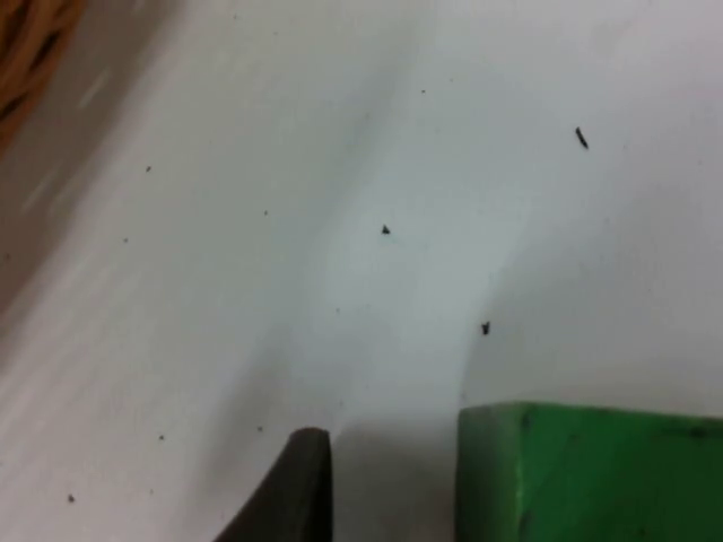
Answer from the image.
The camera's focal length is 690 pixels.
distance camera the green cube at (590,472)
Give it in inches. 3.2 inches
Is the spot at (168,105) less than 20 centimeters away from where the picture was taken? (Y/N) Y
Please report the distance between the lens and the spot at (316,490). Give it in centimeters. 9.4 centimeters
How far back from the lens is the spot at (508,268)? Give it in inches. 5.4 inches
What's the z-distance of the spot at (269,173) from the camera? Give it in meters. 0.140 meters
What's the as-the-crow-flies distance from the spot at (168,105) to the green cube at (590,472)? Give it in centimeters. 10.9 centimeters
